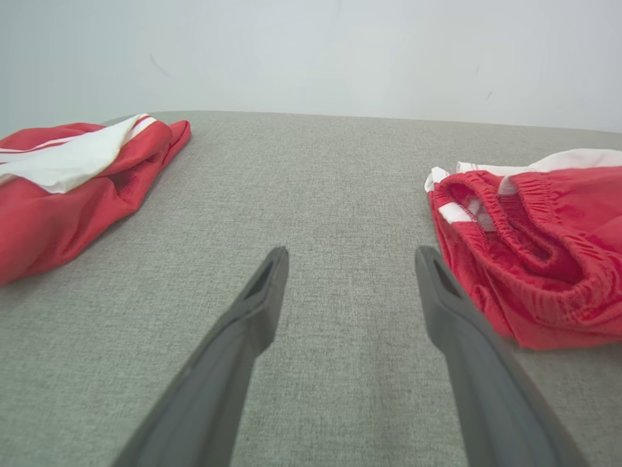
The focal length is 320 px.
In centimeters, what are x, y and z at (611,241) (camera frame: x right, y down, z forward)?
(15.3, 0.4, 14.0)

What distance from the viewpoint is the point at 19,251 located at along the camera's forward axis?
0.184 metres

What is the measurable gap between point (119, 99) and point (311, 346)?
0.715m

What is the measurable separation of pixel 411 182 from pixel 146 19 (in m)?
0.589

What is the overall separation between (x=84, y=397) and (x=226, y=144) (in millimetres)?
257

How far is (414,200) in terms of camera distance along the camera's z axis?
245 millimetres

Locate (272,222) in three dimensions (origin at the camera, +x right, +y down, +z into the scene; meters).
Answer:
(-0.027, -0.008, 0.233)

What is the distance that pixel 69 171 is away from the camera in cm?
21.8

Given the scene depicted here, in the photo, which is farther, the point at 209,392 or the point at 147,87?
the point at 147,87

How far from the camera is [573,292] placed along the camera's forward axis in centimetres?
11.6

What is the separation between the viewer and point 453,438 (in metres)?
0.127

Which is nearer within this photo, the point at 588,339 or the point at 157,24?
the point at 588,339

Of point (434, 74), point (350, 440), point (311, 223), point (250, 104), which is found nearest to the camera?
point (350, 440)

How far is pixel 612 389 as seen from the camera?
0.134m

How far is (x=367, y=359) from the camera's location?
0.154m

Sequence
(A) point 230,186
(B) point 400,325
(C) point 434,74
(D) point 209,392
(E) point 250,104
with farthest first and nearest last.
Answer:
(E) point 250,104
(C) point 434,74
(A) point 230,186
(B) point 400,325
(D) point 209,392

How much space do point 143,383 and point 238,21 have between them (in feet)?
1.956

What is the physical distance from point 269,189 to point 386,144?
0.474 ft

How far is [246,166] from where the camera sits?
11.85 inches

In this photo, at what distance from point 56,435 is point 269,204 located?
0.575 ft

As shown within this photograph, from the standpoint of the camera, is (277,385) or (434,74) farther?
(434,74)

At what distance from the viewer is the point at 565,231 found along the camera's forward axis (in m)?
0.148

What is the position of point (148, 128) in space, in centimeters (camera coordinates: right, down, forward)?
(-13.7, -8.9, 28.5)
